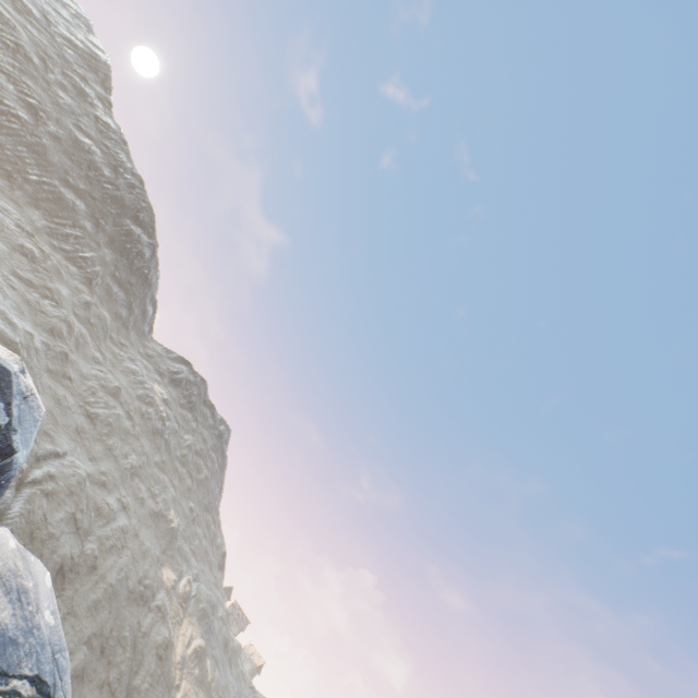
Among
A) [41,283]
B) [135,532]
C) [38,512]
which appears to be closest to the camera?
[38,512]

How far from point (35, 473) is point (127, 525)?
17.1m

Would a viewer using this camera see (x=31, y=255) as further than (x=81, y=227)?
No

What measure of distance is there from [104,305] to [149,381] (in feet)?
60.6

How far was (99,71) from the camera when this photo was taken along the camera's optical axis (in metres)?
79.6

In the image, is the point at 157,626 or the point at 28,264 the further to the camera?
the point at 28,264

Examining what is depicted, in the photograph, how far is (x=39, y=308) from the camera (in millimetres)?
43594

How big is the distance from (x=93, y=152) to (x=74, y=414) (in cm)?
5975

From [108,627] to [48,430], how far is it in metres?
18.6

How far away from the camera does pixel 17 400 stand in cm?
1320

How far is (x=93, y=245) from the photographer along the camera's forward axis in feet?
221

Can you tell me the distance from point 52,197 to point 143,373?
3517cm

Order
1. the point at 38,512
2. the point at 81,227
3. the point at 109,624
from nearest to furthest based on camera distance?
the point at 38,512
the point at 109,624
the point at 81,227

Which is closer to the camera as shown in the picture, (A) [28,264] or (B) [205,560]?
(A) [28,264]

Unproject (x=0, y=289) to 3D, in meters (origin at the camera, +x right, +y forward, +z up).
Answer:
(-36.10, 36.16, 6.16)

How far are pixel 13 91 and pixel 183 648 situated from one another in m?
86.5

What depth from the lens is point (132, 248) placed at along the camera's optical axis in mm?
79188

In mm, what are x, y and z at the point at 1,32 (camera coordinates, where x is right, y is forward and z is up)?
(-55800, 56062, 50894)

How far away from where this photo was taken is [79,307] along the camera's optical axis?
57.1 meters

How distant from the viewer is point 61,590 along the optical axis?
26.3 metres

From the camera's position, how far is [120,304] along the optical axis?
2953 inches

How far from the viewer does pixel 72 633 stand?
2570 cm

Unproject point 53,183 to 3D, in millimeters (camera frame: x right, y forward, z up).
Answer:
(-51194, 60562, 28673)
